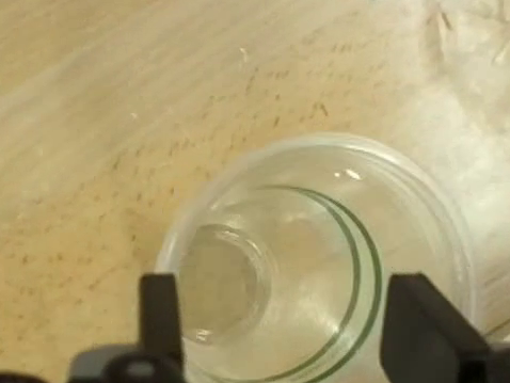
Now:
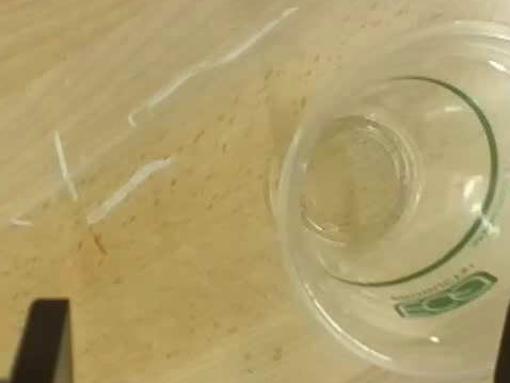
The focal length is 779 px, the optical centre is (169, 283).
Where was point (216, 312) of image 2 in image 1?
out of view
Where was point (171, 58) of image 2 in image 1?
out of view
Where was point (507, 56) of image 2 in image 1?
out of view
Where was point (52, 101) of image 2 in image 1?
out of view
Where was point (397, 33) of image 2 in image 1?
out of view
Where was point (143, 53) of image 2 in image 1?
out of view
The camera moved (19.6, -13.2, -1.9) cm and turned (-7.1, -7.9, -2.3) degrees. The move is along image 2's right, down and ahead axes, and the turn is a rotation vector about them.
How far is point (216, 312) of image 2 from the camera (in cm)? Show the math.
In image 1: out of view, so can't triangulate
Depth by eye ≈ 32.6 cm
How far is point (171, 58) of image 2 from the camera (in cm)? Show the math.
In image 1: out of view, so can't triangulate
Depth by eye ≈ 30.4 cm
